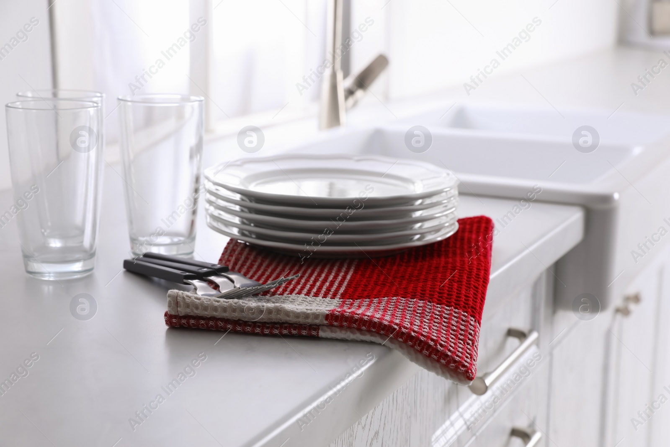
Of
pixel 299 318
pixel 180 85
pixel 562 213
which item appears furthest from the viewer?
pixel 180 85

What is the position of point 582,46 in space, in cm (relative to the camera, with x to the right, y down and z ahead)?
(129, -92, 351)

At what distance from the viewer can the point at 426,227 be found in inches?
25.8

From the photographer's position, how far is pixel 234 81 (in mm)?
1494

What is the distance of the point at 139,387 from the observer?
422 mm

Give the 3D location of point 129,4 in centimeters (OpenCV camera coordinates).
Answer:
(-35, -38, 116)

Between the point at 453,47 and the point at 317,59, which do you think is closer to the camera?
the point at 317,59

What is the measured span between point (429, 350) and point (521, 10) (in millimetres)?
2638

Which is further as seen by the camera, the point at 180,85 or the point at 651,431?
the point at 651,431

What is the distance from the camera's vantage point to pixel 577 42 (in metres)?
3.43

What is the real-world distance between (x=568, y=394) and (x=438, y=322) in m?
0.65

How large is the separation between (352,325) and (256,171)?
34cm

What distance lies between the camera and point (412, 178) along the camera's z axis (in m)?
0.78

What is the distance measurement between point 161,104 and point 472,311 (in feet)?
1.13

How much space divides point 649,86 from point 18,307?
2253 mm

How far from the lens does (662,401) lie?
5.18 ft

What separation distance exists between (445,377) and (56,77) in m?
0.80

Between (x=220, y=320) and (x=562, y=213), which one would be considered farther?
(x=562, y=213)

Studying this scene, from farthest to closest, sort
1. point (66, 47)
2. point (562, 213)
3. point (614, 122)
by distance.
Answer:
point (614, 122)
point (66, 47)
point (562, 213)

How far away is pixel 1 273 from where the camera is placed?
63 centimetres

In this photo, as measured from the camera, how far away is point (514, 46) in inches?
105

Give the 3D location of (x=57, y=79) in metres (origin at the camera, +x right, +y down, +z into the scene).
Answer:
(-0.42, -0.22, 1.02)

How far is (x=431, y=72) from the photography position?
2207mm
